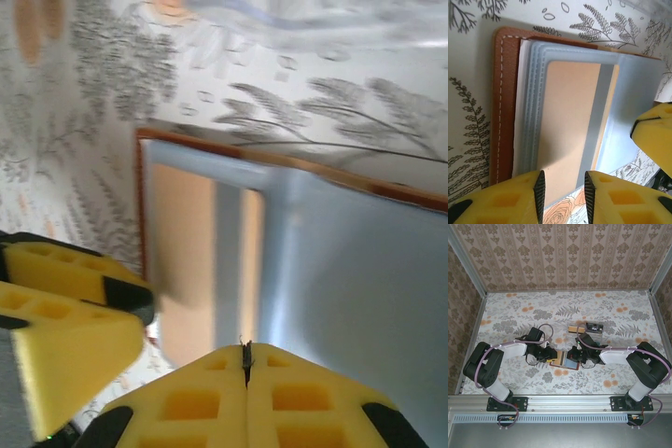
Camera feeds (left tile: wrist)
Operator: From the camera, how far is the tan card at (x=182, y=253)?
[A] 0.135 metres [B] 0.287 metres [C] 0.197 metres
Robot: [A] 0.135 metres
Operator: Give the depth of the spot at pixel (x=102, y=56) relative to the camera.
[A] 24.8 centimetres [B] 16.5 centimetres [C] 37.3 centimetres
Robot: [B] 16.5 centimetres
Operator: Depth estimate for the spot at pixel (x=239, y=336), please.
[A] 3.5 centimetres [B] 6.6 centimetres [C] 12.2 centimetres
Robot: [C] 12.2 centimetres
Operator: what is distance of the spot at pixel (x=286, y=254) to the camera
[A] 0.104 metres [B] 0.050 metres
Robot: [A] 0.104 metres
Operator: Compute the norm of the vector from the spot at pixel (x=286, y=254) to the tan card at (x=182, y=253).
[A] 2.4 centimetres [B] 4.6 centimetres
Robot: [B] 4.6 centimetres
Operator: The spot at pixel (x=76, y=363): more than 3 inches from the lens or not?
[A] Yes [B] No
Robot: [A] Yes
